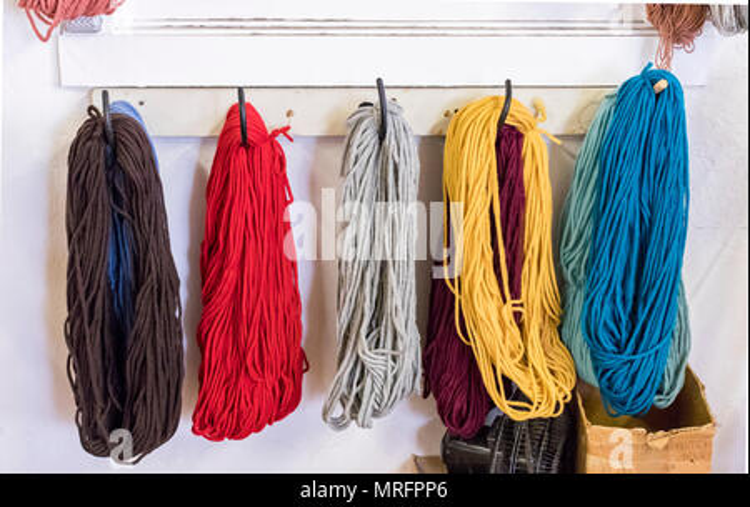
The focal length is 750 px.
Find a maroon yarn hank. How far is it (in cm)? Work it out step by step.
Pixel: (440, 326)
Endpoints: (444, 422), (520, 135)
Size in pixels = √((520 - 444)² + (422 - 135)²) = 297 px
Physical size ≈ 52.7 cm
Distance from the camera = focal length × physical size / size in pixels = 750 × 52.7 / 297 = 133.1 cm
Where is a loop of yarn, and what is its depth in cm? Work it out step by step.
Pixel: (122, 291)
Endpoints: (115, 104), (132, 461)
Size in pixels = √((132 - 115)² + (461 - 104)²) = 357 px
Physical size ≈ 58.8 cm
Distance from the camera = focal length × physical size / size in pixels = 750 × 58.8 / 357 = 123.5 cm
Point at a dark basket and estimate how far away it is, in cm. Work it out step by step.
Pixel: (515, 447)
Endpoints: (442, 456), (574, 439)
Size in pixels = √((574 - 442)² + (456 - 439)²) = 133 px
Physical size ≈ 24.6 cm
Distance from the camera = focal length × physical size / size in pixels = 750 × 24.6 / 133 = 138.7 cm
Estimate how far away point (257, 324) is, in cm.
127.6
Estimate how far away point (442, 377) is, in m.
1.338
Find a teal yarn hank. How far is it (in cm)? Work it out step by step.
Pixel: (629, 249)
Endpoints: (622, 412), (649, 65)
Size in pixels = √((649 - 622)² + (412 - 65)²) = 348 px
Physical size ≈ 58.5 cm
Distance from the camera = focal length × physical size / size in pixels = 750 × 58.5 / 348 = 126.1 cm
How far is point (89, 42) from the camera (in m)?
1.279
